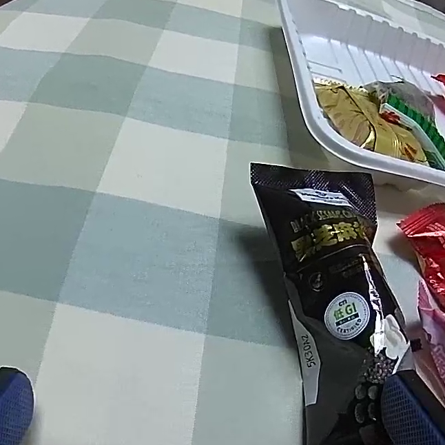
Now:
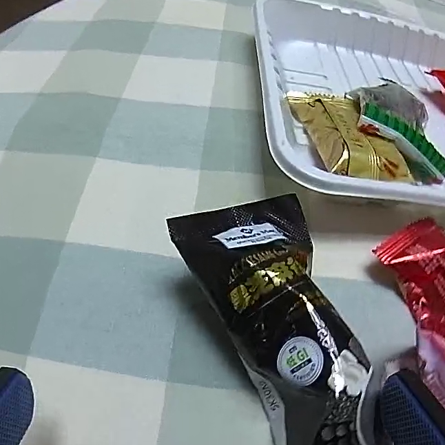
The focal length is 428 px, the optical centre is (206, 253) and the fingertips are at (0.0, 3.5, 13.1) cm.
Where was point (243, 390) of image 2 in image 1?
[281, 343]
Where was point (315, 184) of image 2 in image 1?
[351, 157]
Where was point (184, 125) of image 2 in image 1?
[210, 98]
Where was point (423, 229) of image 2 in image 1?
[440, 211]
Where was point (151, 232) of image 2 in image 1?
[183, 190]
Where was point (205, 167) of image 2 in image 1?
[233, 137]
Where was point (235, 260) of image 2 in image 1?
[306, 212]
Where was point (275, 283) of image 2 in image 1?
[339, 239]
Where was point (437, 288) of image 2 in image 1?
out of view
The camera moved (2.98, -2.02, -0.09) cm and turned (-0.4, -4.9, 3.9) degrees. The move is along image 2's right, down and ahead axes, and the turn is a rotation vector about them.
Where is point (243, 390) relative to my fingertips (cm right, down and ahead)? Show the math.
In image 1: (281, 343)
Lens distortion: small
Without the rotation = (281, 343) rotated by (0.4, 4.9, -3.9) degrees = (325, 335)
Disparity in x = 325 - 243 = 82 px
Pixels from centre = 325 - 206 = 119 px
Depth = (focal length * move right - pixels from centre * move ahead) / disparity = (428 * 2.98 - 119 * (-0.09)) / 82 = (1275.44 - (-10.71)) / 82 = 1286.15 / 82 = 15.7 cm
Right of the camera ≈ 1.4 cm
Down from the camera ≈ 5.2 cm
From the fingertips = (right, down, depth) - fingertips = (1.4, 5.2, 15.7) - (0.0, 3.5, 13.1) = (1.4, 1.7, 2.6) cm
If I closed now, would that point be between the fingertips? no
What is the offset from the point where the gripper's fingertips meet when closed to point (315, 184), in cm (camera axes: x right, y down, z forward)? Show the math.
In image 1: (351, 157)
Lens distortion: too large to triangulate
Depth by eye ≈ 17.6 cm
Right of the camera = (x - centre x) * depth / focal length = (315 - 206) * 17.6 / 428 = 4.5 cm
Down from the camera = (y - centre y) * depth / focal length = (184 - 253) * 17.6 / 428 = -2.8 cm
From the fingertips = (right, down, depth) - fingertips = (4.5, -2.8, 17.6) - (0.0, 3.5, 13.1) = (4.5, -6.3, 4.5) cm
If I closed now, would that point be between the fingertips? no
